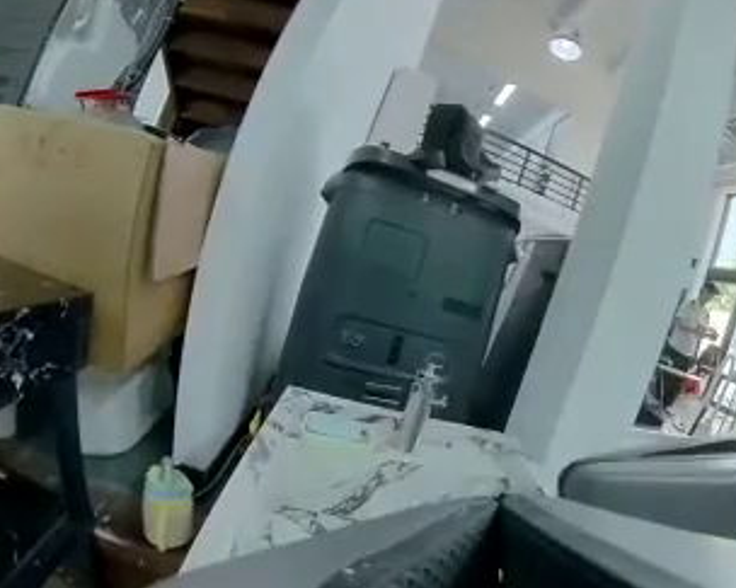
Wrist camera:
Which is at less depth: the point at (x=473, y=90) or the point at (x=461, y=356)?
The point at (x=461, y=356)
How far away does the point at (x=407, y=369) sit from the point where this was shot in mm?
970 millimeters
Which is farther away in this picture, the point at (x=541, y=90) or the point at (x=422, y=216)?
The point at (x=541, y=90)
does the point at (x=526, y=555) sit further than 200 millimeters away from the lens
Nope
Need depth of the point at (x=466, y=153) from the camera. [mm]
970 millimeters
